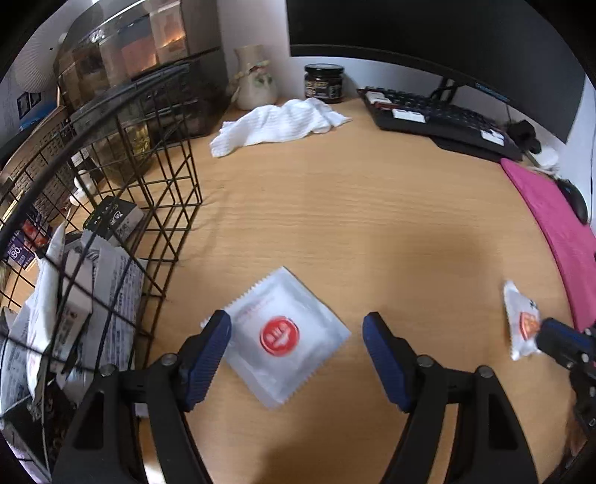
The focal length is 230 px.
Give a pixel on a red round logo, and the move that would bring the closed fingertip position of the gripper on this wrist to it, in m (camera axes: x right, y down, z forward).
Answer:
(283, 335), offset (-0.006, 0.011, -0.009)

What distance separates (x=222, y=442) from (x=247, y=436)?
1.5 centimetres

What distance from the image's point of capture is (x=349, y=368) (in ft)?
0.363

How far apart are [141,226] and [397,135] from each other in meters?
0.311

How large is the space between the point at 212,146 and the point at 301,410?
0.813 feet

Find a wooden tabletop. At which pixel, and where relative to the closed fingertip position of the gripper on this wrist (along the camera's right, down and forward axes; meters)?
(335, 209), offset (0.032, -0.070, 0.044)

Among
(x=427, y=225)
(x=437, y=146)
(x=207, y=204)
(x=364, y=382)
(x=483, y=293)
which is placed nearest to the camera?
(x=364, y=382)

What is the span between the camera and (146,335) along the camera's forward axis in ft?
0.398

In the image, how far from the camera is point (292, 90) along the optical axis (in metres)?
0.330

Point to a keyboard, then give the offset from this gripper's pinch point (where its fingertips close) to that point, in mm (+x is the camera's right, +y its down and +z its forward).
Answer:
[440, 119], offset (211, -230, 109)

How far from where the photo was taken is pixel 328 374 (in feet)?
0.360

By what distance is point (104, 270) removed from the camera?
0.101 metres

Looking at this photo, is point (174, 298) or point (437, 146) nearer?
point (174, 298)

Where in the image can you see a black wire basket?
[157,209]

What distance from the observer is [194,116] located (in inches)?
9.55

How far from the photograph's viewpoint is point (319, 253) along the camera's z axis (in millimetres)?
153

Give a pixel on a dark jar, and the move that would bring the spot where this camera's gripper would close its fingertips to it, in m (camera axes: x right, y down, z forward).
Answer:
(324, 83), offset (0.047, -0.302, 0.153)

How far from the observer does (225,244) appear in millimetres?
161

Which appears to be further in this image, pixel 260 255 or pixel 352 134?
pixel 352 134

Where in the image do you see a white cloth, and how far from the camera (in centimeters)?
(279, 125), 23.1 centimeters

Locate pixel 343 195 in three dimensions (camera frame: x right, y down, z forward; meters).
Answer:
(0.041, -0.049, 0.184)

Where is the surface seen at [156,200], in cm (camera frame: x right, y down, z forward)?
(-14.0, -5.4, 19.7)

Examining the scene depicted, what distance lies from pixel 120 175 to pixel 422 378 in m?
0.330
